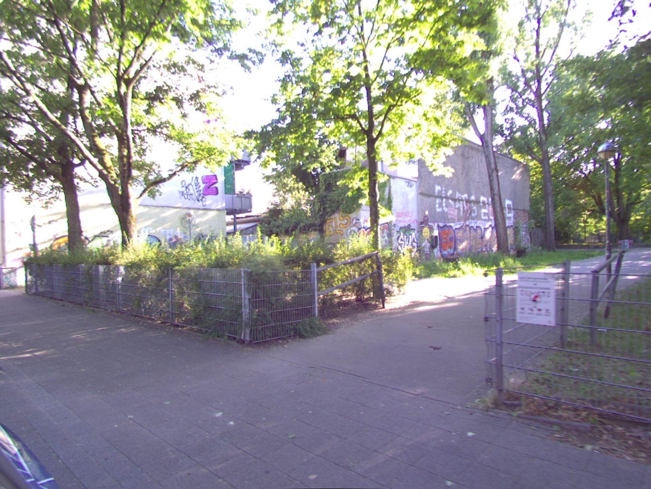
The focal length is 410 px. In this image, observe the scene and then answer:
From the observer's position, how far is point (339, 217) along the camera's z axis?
18842 mm

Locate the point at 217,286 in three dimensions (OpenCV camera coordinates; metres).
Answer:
(-1.79, 0.68, 6.81)

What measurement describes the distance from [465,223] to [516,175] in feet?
37.4

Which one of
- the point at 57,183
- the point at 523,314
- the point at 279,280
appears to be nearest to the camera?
the point at 279,280

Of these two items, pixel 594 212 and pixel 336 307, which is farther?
pixel 594 212

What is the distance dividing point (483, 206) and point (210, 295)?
25675 mm

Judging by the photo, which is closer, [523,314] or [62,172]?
[523,314]

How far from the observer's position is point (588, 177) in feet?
149

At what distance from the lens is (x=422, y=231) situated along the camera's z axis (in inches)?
878

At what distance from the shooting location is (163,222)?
23439 millimetres

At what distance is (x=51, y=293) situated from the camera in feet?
44.3

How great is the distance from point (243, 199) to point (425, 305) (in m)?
20.7

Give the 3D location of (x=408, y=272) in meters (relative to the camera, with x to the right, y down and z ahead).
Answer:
(2.33, 0.75, 11.27)

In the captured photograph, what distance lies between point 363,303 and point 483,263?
14.0 m

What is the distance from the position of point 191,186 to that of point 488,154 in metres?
18.3

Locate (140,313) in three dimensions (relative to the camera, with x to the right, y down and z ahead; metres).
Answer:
(-3.99, 1.45, 8.87)

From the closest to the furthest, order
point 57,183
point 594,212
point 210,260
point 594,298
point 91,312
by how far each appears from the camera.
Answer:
point 594,298, point 210,260, point 91,312, point 57,183, point 594,212

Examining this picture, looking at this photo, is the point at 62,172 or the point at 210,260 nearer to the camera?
the point at 210,260

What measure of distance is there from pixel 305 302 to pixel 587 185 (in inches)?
1737

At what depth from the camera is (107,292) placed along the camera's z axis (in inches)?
387

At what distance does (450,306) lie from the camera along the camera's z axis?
29.2 ft

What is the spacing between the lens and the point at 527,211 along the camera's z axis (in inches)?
1401

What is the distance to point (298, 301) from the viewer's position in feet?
22.1
